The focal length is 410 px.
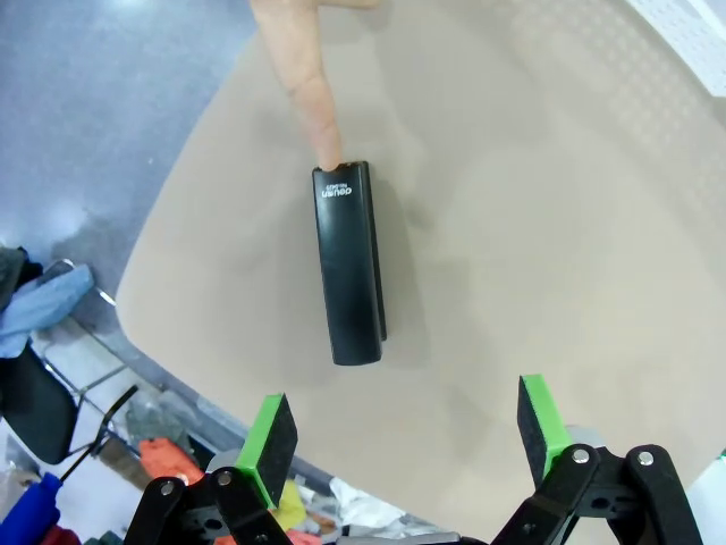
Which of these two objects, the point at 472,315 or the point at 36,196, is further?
the point at 36,196

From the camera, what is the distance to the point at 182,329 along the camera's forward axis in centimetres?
29.2

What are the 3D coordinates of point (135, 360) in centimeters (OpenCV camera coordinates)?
(-87.0, 31.1, 138.1)

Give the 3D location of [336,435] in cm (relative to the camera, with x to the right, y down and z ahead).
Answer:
(-2.2, 12.4, 31.0)

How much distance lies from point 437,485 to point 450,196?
0.239 m

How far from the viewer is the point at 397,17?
222 mm

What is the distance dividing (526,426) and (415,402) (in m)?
0.187

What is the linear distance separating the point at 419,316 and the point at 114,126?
4.422 ft

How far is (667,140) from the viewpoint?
229 millimetres

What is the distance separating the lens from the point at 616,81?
0.222 metres

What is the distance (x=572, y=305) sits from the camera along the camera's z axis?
10.59 inches

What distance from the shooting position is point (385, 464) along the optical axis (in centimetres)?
31.6

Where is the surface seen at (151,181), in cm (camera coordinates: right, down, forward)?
(-69.1, -31.7, 119.1)

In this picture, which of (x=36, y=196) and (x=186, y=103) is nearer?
(x=186, y=103)

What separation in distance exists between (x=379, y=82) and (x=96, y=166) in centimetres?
136.4

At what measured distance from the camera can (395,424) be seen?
30.3 centimetres

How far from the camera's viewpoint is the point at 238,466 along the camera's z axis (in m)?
0.103

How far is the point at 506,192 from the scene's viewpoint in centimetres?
25.0

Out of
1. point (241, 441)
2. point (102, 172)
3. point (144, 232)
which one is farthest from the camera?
point (241, 441)

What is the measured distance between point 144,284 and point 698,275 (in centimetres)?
43.9

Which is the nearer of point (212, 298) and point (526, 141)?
point (526, 141)

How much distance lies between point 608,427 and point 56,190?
171.7cm

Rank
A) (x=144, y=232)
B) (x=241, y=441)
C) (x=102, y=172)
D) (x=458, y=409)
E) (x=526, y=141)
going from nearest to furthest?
1. (x=526, y=141)
2. (x=144, y=232)
3. (x=458, y=409)
4. (x=102, y=172)
5. (x=241, y=441)
